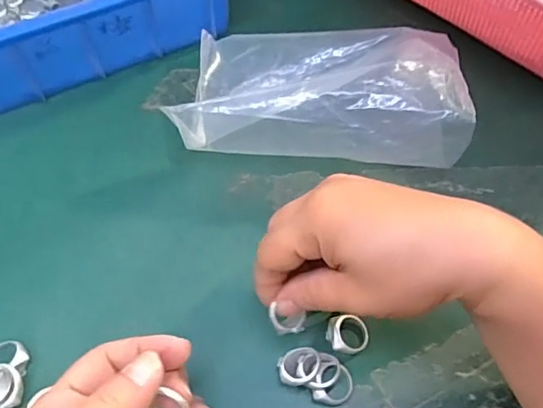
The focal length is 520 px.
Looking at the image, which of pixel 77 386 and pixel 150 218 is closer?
pixel 77 386

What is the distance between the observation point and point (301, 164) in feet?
1.21

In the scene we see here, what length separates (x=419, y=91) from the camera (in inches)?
12.69

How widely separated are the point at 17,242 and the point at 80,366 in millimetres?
126

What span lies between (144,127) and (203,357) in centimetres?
17.3

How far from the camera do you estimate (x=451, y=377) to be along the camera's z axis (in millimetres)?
299

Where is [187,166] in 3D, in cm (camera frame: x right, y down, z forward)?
(-5.9, -2.6, 36.4)

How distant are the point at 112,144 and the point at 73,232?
72 millimetres

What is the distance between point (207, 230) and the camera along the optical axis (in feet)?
1.11

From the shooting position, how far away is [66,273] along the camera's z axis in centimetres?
32.2

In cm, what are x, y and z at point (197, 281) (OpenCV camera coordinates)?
(-4.6, 4.7, 32.2)

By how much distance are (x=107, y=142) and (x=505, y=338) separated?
28.2 cm

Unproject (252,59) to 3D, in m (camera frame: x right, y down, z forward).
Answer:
(-0.014, -0.108, 0.389)

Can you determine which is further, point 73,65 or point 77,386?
point 73,65

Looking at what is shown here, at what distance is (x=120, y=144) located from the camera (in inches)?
14.60

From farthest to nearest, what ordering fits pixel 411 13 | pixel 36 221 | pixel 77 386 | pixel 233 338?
pixel 411 13, pixel 36 221, pixel 233 338, pixel 77 386

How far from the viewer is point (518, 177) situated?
36.3cm

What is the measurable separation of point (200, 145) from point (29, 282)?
0.448ft

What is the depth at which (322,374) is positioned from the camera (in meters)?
0.29

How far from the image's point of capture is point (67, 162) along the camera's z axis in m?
0.36

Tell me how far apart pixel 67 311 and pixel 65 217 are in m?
0.06

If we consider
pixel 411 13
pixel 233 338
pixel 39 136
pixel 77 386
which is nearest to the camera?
pixel 77 386
